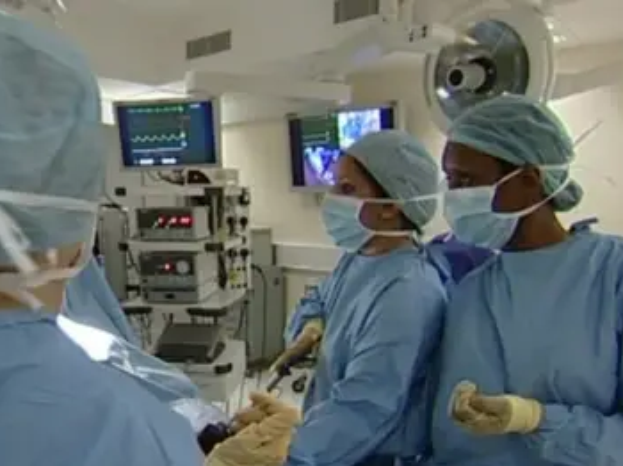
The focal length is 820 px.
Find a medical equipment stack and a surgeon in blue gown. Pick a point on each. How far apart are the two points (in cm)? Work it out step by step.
Medical equipment stack: pixel (184, 241), depth ≈ 301.0 cm
Surgeon in blue gown: pixel (549, 349), depth ≈ 128.9 cm
Difference in the image plane ≈ 86.4 cm
Depth difference = 301.0 − 128.9 = 172.1 cm
Total distance = √(difference in the image plane² + depth difference²) = √(86.4² + 172.1²) = 192.6 cm
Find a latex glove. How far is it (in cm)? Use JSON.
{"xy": [253, 450], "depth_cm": 126.3}
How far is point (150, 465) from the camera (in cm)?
73.1
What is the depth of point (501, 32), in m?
1.558
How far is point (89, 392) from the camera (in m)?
0.723
